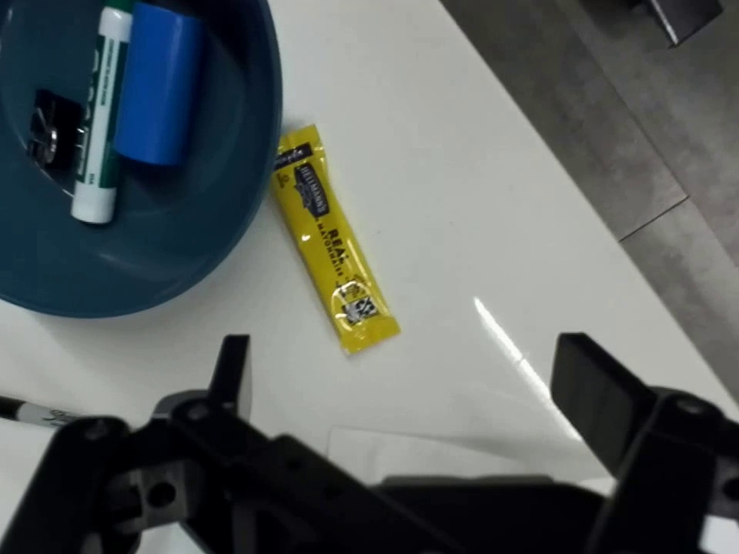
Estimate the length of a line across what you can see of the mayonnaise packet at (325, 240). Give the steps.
True size: about 2.7 cm
Edge pixels: (299, 252), (352, 230)
Size in the image = sqrt((352 - 299)^2 + (252 - 230)^2) = 57 px
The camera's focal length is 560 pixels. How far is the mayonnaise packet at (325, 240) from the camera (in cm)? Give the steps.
Depth = focal length * true size / size in the image = 560 * 2.7 / 57 = 26.5 cm
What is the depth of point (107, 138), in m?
0.252
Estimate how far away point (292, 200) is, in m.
0.258
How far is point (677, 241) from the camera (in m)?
1.018
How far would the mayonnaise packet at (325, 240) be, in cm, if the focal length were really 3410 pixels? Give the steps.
Depth = focal length * true size / size in the image = 3410 * 2.7 / 57 = 161.5 cm
